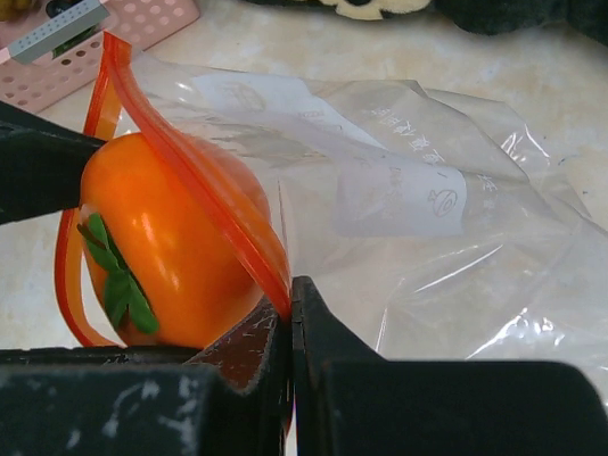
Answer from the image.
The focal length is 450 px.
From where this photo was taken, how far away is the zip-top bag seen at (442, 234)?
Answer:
318 millimetres
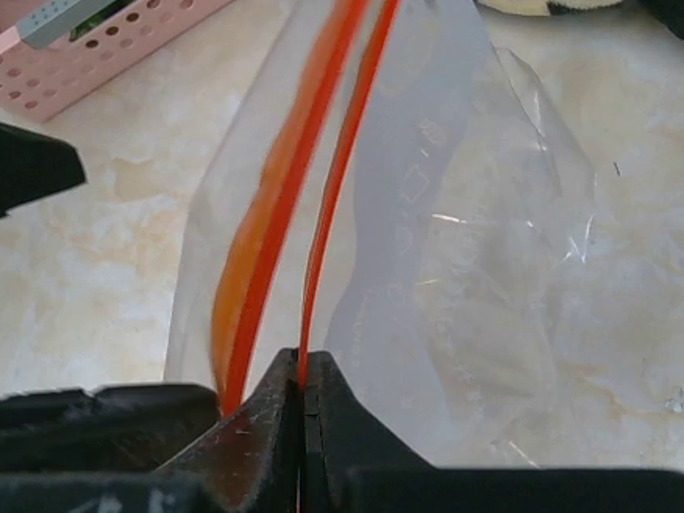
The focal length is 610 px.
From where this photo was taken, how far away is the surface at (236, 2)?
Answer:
387 millimetres
